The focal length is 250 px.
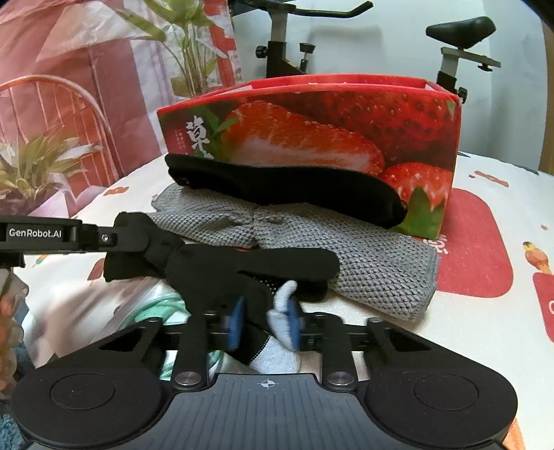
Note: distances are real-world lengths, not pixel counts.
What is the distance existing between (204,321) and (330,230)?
13.3 cm

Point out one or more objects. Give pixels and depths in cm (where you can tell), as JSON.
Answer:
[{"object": "white cartoon-print cloth", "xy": [485, 312]}, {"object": "patterned curtain", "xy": [69, 87], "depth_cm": 31.8}, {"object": "red strawberry box", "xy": [332, 125], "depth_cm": 18.7}, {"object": "pale grey cuff", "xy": [280, 325]}, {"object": "glove", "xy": [242, 270], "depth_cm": 16.1}]

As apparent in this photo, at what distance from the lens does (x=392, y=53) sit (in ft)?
2.514

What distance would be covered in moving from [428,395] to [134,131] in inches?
24.94

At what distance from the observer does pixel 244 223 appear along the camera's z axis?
0.766 ft

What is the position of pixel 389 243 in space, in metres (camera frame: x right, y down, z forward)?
(0.093, 0.003, 0.177)

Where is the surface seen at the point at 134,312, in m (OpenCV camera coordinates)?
(-0.106, 0.059, 0.183)

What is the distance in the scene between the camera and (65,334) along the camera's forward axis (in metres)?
0.178

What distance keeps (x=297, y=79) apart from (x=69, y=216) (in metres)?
0.488

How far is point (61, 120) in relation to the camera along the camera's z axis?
32.8cm

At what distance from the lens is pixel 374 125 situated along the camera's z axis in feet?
0.559

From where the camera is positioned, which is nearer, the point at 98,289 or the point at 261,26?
the point at 98,289

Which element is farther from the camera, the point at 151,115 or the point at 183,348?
the point at 151,115

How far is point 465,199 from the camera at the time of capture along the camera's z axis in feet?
0.793

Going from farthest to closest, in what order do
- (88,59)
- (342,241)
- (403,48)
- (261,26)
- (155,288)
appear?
(261,26), (403,48), (88,59), (155,288), (342,241)

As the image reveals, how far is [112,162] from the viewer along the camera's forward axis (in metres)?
0.466

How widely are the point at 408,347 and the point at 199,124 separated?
10.39 inches

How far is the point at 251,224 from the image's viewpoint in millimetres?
231
